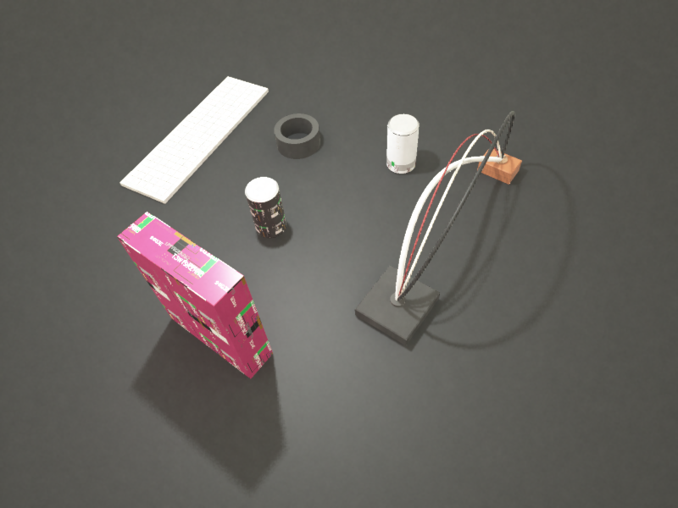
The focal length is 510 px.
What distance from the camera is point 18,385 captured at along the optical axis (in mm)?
914

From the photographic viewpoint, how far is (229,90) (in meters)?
1.350

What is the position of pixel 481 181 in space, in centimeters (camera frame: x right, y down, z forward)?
(31.7, -16.1, 113.8)

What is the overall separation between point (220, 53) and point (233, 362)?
0.978 meters

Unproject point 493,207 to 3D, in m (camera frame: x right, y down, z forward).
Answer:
(0.330, -0.100, 1.094)

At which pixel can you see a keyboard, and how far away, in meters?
(194, 140), 1.243 meters

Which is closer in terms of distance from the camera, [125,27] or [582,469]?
[582,469]

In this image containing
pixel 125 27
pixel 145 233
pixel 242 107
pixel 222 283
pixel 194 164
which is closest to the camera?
pixel 222 283

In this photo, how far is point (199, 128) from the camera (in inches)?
49.91

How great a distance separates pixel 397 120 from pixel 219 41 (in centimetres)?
72.7

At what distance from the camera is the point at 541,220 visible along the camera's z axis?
3.498ft

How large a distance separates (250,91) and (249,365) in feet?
2.568

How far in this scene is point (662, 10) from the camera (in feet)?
4.875

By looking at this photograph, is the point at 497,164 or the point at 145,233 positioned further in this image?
the point at 497,164

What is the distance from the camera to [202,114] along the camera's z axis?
1.297 meters

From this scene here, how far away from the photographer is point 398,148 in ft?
3.607

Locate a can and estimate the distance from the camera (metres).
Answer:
(266, 207), 0.993 metres

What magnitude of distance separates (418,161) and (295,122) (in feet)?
1.018

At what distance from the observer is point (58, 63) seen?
4.904 feet
